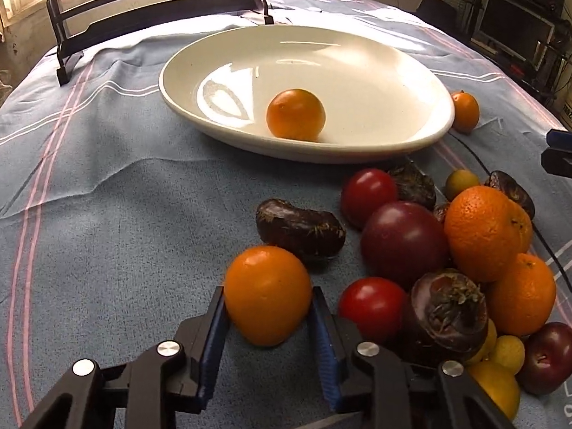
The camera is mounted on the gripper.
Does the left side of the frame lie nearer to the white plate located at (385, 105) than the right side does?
no
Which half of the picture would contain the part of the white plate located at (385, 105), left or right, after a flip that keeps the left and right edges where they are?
right
